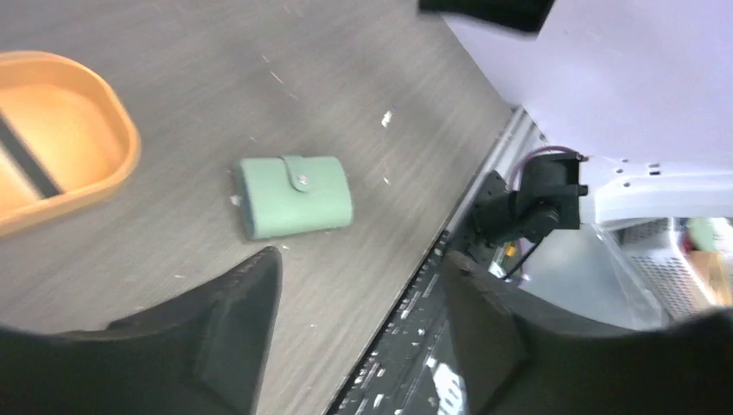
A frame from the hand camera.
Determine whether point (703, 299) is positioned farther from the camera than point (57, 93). Yes
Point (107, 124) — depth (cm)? 28.5 cm or so.
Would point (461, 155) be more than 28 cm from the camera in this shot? Yes
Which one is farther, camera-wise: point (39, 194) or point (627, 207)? Looks like point (627, 207).
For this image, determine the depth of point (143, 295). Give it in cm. Roughly 27.6 cm from the viewpoint.
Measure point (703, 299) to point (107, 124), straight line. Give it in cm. It comes to 99.0 cm.
